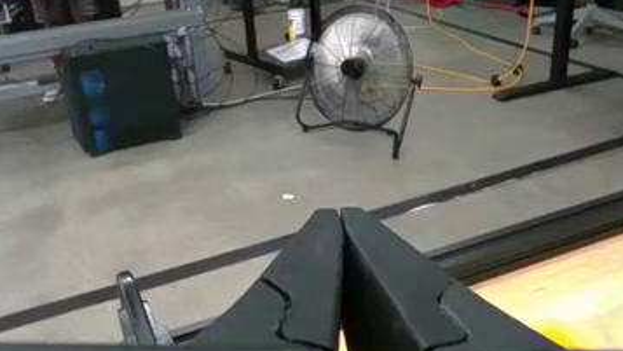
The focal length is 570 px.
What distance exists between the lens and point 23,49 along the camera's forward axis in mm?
2306

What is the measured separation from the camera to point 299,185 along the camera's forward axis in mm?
2164

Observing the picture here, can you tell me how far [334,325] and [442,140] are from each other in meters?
2.427

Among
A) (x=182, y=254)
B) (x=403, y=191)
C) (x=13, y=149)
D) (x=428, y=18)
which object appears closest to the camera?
(x=182, y=254)

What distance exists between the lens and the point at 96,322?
1559 millimetres

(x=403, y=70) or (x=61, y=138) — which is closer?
(x=403, y=70)

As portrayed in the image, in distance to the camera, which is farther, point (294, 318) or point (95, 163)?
point (95, 163)

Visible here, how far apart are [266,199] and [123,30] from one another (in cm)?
105.4

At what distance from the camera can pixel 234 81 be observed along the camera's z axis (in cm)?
327.1

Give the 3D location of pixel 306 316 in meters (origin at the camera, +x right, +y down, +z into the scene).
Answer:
(-0.001, 0.016, 0.065)

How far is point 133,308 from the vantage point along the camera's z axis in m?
0.303

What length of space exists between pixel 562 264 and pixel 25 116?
316.5 centimetres

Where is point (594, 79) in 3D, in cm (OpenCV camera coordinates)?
(145.2, -49.8, 294.5)

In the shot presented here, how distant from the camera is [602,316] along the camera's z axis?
1.087 feet

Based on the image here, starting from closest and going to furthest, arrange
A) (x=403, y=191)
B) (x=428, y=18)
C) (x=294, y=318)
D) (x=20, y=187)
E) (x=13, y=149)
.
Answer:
(x=294, y=318) < (x=403, y=191) < (x=20, y=187) < (x=13, y=149) < (x=428, y=18)

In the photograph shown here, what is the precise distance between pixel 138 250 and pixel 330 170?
802 mm

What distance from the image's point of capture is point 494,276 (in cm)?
36.8

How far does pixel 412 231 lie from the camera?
1845 mm

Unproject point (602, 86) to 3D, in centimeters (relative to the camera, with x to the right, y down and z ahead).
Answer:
(145.3, -44.9, 286.4)

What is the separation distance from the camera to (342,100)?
238.6 centimetres

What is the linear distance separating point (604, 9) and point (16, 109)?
11.916 feet

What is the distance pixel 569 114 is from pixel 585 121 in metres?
0.099

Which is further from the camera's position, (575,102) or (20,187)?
(575,102)
